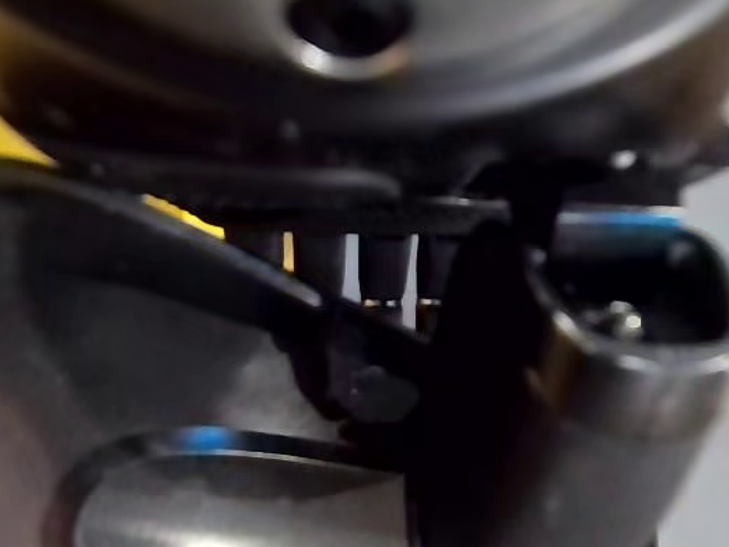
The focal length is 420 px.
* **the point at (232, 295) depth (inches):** 3.0
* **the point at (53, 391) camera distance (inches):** 3.3
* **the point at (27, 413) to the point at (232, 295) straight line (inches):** 2.1
